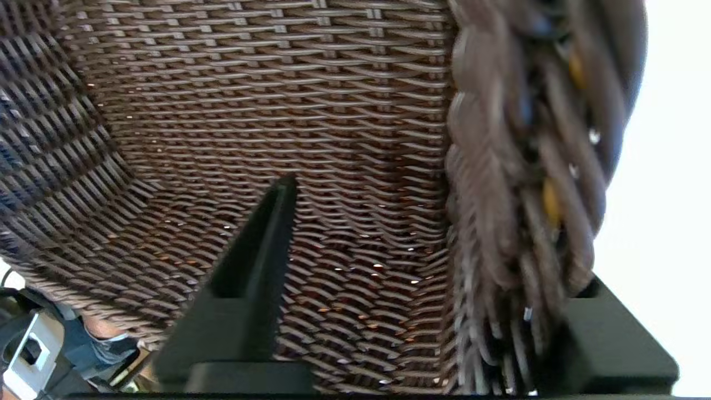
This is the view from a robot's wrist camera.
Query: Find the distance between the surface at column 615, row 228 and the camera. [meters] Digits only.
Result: 0.274
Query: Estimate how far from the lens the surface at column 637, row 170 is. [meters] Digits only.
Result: 0.249
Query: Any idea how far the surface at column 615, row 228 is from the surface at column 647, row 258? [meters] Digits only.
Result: 0.035
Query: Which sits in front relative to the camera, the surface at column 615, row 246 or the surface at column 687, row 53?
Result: surface at column 687, row 53
